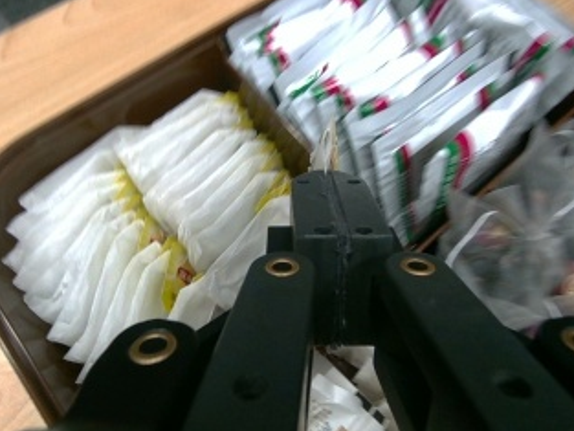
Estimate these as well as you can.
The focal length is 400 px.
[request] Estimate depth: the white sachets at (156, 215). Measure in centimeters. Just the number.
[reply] 17.1
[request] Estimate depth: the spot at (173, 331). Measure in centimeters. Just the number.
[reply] 6.5
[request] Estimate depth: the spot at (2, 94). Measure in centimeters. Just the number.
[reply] 22.8
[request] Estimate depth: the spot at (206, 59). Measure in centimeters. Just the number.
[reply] 17.9
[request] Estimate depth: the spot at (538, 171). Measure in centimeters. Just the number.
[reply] 16.4
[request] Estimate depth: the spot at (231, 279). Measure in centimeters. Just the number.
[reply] 16.5
